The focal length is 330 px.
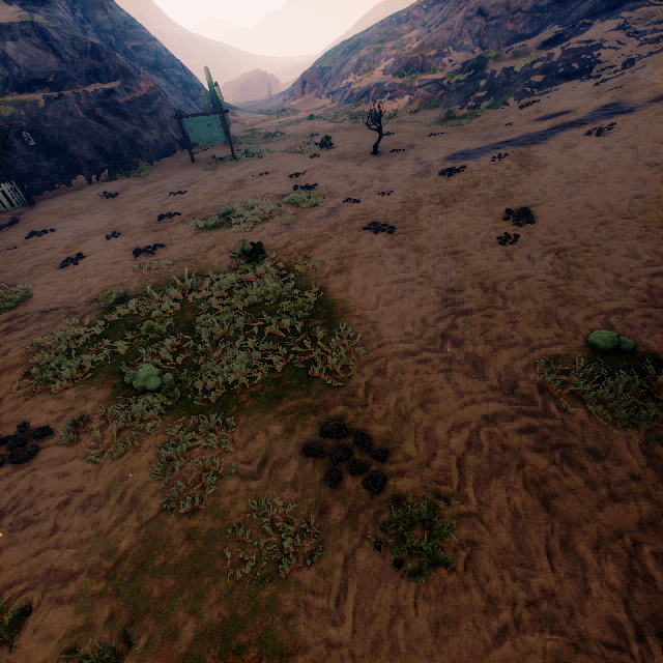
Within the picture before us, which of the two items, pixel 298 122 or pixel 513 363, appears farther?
pixel 298 122

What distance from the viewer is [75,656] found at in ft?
8.09

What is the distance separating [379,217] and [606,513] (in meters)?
7.27

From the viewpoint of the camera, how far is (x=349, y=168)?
12.6 m

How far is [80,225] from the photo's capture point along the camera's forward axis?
434 inches

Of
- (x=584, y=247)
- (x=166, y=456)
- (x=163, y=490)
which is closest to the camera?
(x=163, y=490)

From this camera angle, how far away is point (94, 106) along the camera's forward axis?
17156 millimetres

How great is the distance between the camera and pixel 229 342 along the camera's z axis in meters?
5.12

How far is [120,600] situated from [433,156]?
13946mm

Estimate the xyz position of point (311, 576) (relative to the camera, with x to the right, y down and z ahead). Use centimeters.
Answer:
(-16, 197, 266)

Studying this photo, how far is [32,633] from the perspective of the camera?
261 centimetres

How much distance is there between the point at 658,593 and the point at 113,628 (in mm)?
4019

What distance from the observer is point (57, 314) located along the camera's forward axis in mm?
6496

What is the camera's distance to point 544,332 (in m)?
4.54

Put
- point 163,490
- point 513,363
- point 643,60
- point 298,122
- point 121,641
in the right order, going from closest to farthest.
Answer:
1. point 121,641
2. point 163,490
3. point 513,363
4. point 643,60
5. point 298,122

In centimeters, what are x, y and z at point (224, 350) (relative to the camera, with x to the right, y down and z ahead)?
(-161, 29, 496)

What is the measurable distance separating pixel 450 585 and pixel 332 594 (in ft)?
2.95

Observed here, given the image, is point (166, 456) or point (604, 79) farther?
point (604, 79)

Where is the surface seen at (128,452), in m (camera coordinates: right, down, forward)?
(-2.34, 1.39, 3.83)

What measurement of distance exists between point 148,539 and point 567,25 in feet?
93.9

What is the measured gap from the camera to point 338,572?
8.68 ft

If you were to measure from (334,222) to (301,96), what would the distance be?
42.6m

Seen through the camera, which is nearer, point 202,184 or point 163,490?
point 163,490
